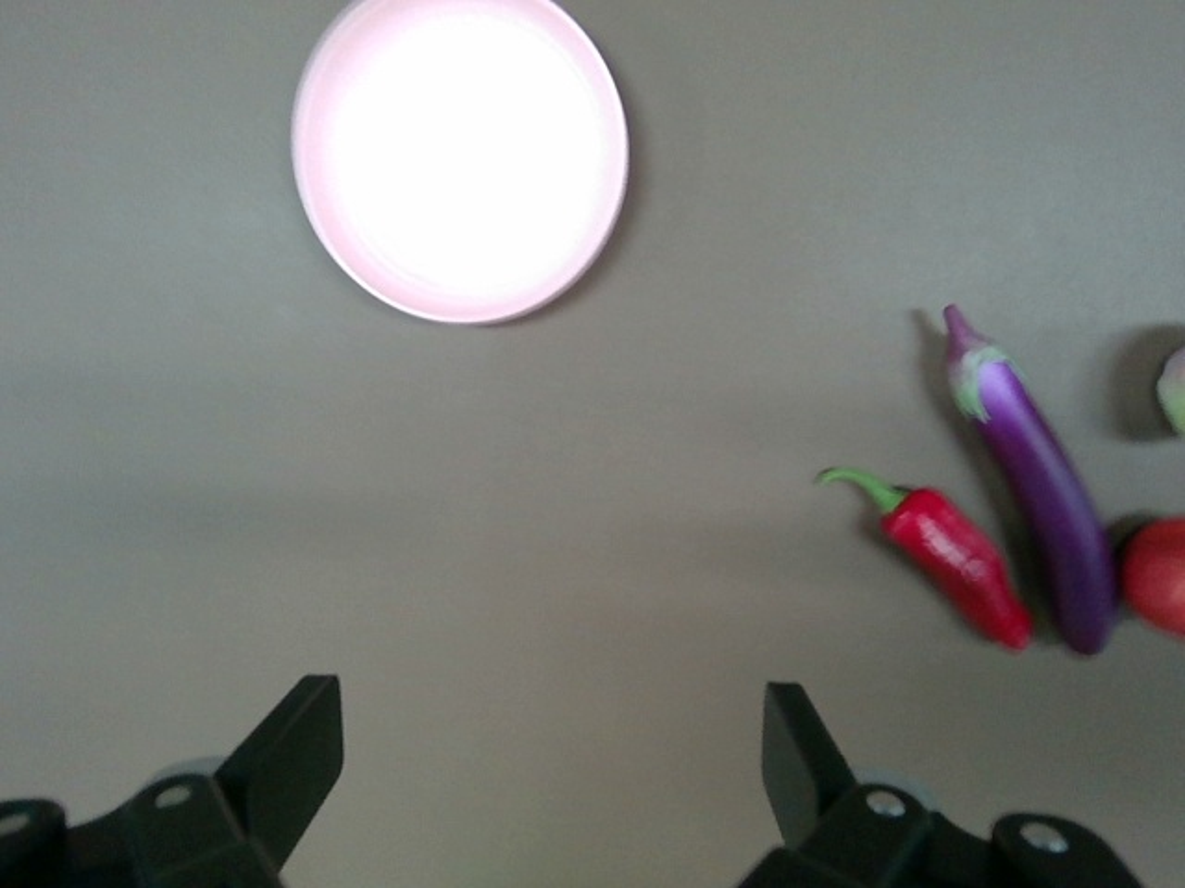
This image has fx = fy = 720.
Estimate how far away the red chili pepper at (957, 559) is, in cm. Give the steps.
Physical size ≈ 15.0 cm
Edge pixels: (865, 472), (1031, 628)
Size in the image = √((1031 - 865)² + (628 - 472)²) = 228 px
Depth = focal length · physical size / size in the image = 720 · 15.0 / 228 = 47.4 cm
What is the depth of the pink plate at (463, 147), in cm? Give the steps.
Physical size ≈ 19.9 cm
Edge pixels: (295, 161), (626, 161)
Size in the image = 626 - 295 = 331 px
Depth = focal length · physical size / size in the image = 720 · 19.9 / 331 = 43.3 cm
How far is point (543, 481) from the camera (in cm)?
48.2
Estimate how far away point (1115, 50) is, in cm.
42.1
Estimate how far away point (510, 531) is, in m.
0.490
